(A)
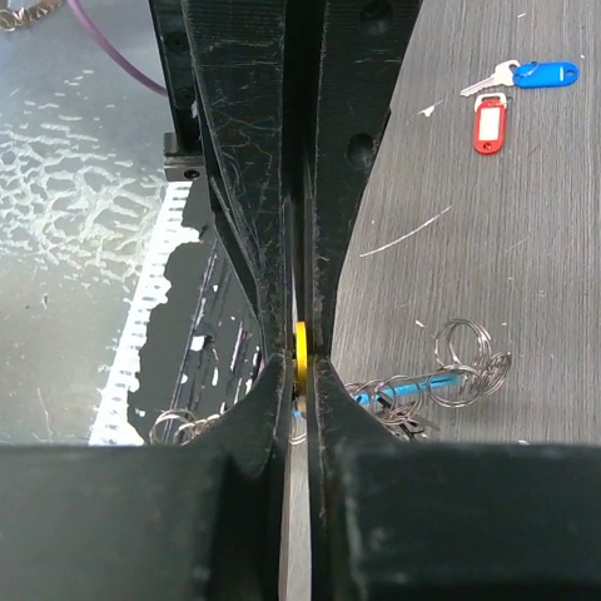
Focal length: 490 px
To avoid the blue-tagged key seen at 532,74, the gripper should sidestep left.
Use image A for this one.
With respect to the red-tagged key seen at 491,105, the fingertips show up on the left side of the frame.
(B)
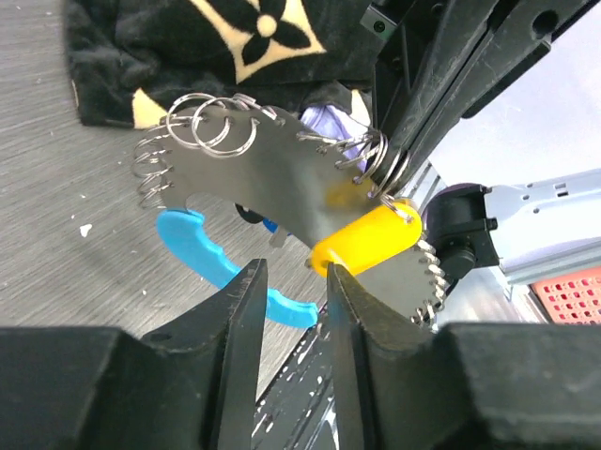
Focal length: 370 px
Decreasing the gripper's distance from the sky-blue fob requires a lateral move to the left.
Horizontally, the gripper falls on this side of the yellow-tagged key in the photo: left
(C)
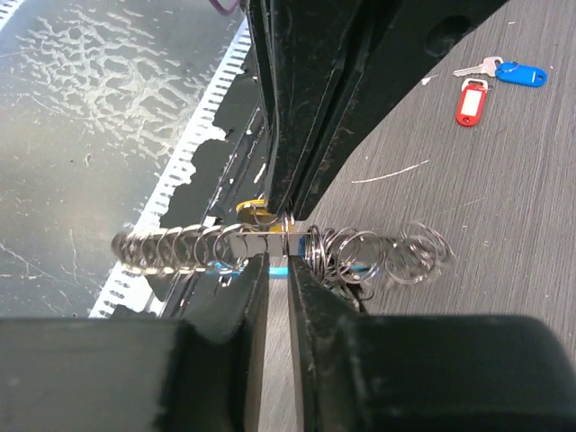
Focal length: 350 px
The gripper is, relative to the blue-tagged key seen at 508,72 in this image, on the left.
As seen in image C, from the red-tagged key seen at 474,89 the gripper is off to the left.
